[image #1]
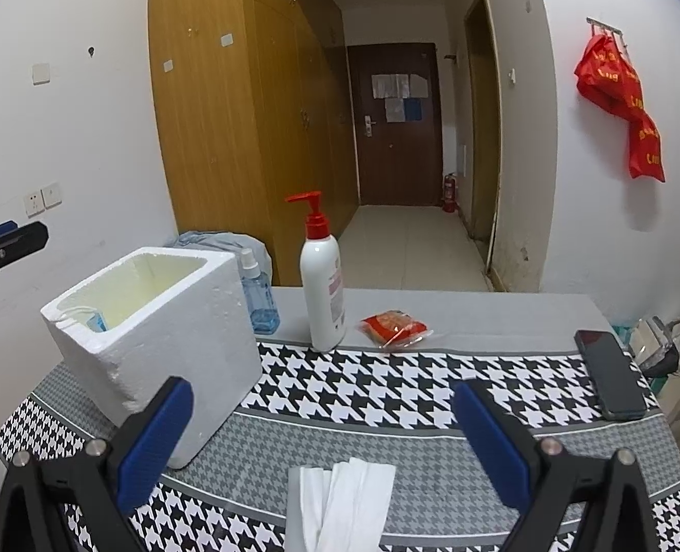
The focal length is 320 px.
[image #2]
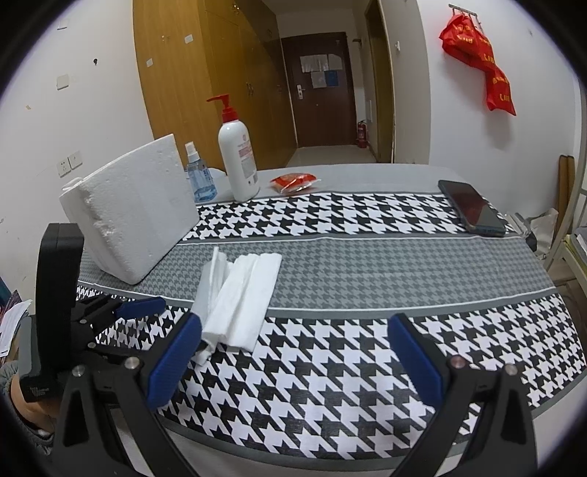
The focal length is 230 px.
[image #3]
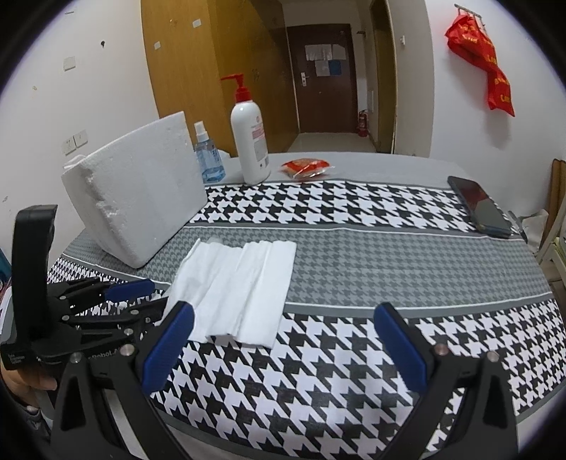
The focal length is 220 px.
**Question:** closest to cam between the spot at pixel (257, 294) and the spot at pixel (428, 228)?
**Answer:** Going with the spot at pixel (257, 294).

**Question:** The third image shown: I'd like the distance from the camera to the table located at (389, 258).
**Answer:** Roughly 0.21 meters.

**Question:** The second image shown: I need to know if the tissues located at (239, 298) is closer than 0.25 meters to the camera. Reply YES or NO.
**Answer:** YES

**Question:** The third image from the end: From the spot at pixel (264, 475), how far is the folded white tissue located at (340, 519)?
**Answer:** About 0.09 meters.

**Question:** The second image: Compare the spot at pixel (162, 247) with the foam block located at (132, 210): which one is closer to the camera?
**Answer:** The foam block located at (132, 210) is nearer the lens.

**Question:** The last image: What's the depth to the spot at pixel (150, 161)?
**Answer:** 0.22 meters, roughly.

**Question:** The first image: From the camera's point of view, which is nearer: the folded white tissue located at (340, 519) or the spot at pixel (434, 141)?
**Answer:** The folded white tissue located at (340, 519) is closer.

